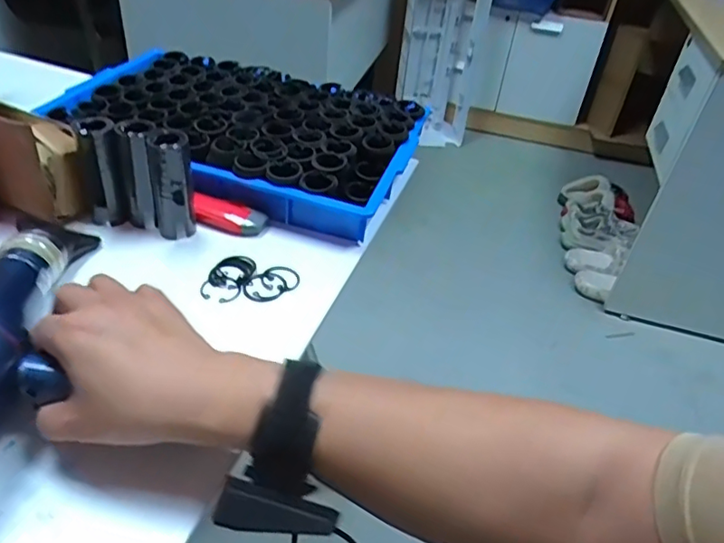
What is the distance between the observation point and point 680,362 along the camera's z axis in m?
1.509

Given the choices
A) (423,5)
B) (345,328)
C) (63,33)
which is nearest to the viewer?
(345,328)

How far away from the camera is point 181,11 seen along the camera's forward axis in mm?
1401

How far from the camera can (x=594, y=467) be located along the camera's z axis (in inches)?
12.00

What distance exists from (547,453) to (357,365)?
129.5 centimetres

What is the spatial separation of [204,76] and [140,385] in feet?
1.734

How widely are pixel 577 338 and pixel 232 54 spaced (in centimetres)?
119.3

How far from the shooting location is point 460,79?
7.418ft

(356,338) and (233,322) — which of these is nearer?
(233,322)

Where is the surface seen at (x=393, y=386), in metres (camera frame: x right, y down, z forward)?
(0.019, 0.070, 0.349)

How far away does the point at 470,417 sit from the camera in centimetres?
33.5

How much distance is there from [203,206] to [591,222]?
5.135ft

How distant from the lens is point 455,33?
2.136 meters

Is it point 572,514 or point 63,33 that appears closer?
point 572,514

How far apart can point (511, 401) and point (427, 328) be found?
1.316 metres

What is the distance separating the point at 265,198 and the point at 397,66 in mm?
1891

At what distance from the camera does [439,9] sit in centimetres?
208.3

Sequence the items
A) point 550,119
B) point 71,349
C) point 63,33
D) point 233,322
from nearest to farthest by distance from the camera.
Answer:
point 71,349 < point 233,322 < point 63,33 < point 550,119

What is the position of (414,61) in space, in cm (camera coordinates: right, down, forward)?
(20.5, -82.6, 226.8)

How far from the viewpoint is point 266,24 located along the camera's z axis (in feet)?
4.365

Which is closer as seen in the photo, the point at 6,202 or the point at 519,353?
the point at 6,202

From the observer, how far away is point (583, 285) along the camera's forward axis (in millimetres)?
1692

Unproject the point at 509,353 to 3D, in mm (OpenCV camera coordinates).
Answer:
(415, 231, 1624)
